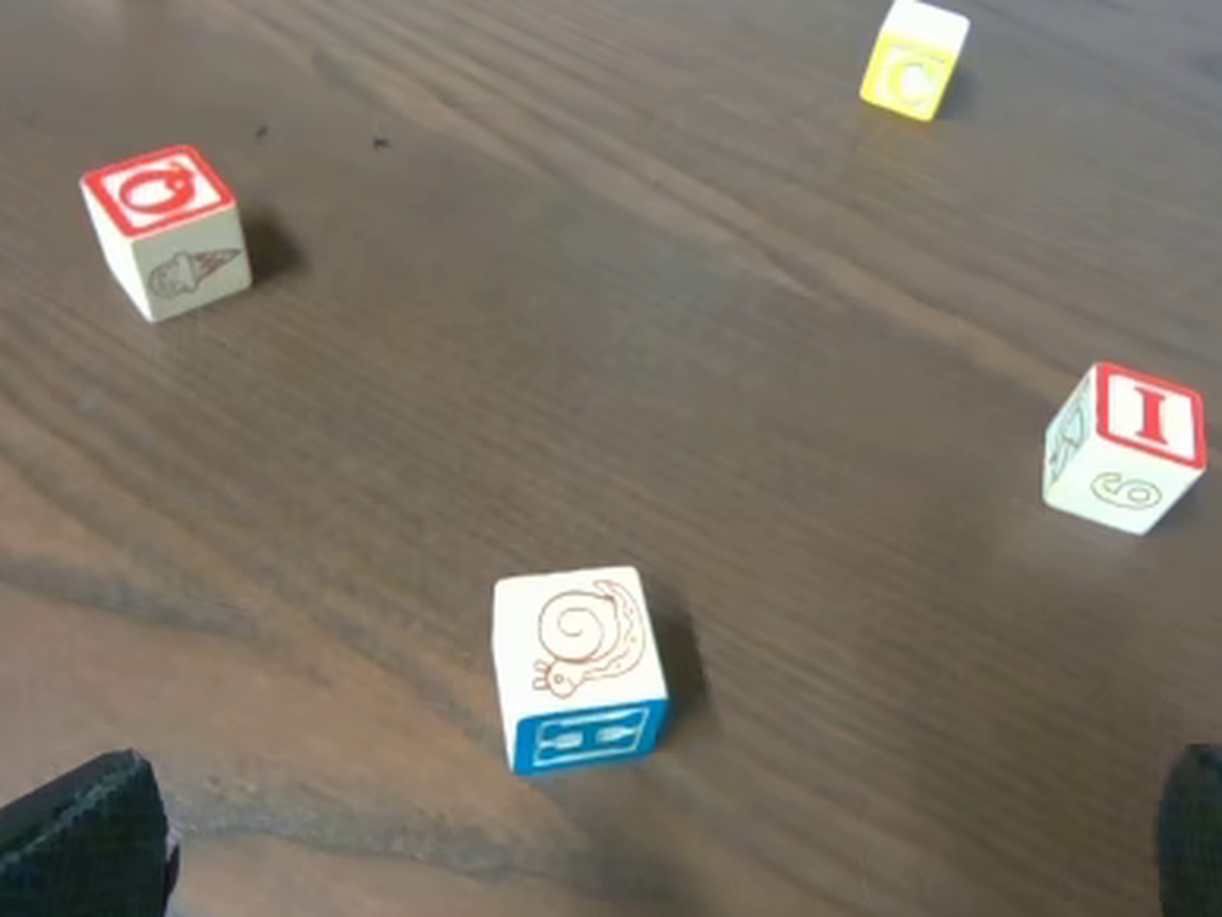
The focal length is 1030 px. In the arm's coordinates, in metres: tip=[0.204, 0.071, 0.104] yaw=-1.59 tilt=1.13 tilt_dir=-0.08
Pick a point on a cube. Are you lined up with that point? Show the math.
Cube: at (1129, 439)
Going straight down, the gripper lands: below the picture
Error right in the picture ≈ 0.134 m
Error up in the picture ≈ 0.136 m
Picture right, in the arm's axes = (cos(yaw), sin(yaw)) = (cos(-1.59), sin(-1.59)) = (-0.019, -1.000)
Picture up, in the arm's axes = (-sin(yaw), cos(yaw)) = (1.000, -0.019)
Move = error right × picture right + error up × picture up = 0.134 × (-0.019, -1.000) + 0.136 × (1.000, -0.019) = (0.133, -0.137) m
New position = tip + move = (0.204, 0.071) + (0.133, -0.137) = (0.337, -0.066) m
Distance to move = √(0.133² + (-0.137)²) = 0.191 m
Lined up (within 0.02 m)? 0.191 ≥ 0.02, so no
